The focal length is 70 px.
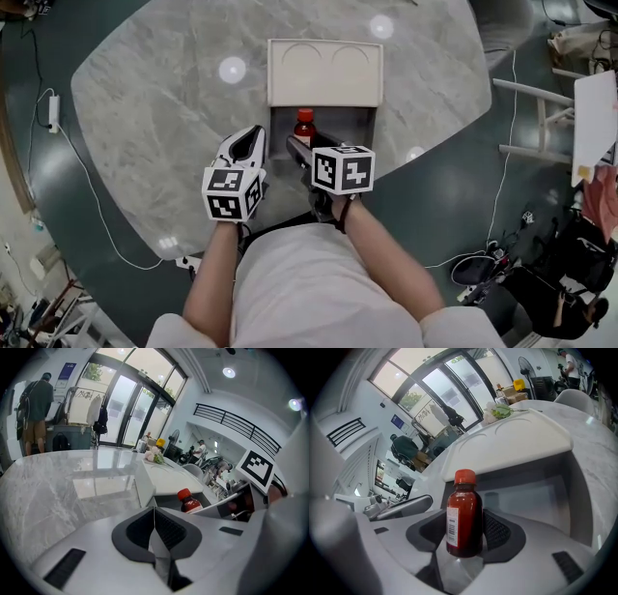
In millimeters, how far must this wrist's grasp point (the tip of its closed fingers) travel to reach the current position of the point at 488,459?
89

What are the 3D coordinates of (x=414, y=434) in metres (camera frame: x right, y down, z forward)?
(-1.567, -1.168, 1.810)

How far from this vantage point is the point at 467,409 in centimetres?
187.2

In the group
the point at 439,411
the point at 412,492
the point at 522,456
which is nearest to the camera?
the point at 522,456

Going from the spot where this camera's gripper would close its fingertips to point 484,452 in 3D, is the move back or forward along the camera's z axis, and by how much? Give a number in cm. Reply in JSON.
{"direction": "forward", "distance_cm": 2.7}

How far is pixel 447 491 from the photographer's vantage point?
157mm

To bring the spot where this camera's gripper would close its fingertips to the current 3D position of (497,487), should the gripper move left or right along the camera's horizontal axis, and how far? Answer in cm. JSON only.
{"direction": "right", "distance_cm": 7.1}

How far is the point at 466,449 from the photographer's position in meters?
0.17

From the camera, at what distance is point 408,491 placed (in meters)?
2.38

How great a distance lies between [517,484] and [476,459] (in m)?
0.09

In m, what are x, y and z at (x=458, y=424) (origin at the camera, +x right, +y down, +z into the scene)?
(-0.210, -1.395, 1.897)

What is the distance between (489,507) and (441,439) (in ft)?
6.57

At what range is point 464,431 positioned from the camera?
81.99 inches

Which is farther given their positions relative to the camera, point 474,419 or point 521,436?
point 474,419

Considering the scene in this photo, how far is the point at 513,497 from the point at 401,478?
335.4cm

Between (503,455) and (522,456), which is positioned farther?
(503,455)

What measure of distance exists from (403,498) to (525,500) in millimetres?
3584

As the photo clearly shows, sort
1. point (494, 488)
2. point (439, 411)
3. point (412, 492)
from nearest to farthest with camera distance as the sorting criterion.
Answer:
1. point (494, 488)
2. point (412, 492)
3. point (439, 411)

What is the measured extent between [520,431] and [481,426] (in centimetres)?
33.2

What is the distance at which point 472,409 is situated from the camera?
186.3cm

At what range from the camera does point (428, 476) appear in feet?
1.39

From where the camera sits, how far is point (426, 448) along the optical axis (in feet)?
6.16

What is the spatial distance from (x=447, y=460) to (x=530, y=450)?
17.0cm

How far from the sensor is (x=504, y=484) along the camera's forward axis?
0.13 metres

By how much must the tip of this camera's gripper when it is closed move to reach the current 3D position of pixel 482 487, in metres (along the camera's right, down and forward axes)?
(0.045, -0.020, 0.053)

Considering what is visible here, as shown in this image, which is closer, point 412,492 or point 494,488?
point 494,488

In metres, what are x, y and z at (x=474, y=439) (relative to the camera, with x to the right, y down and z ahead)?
(0.022, -0.088, 0.182)
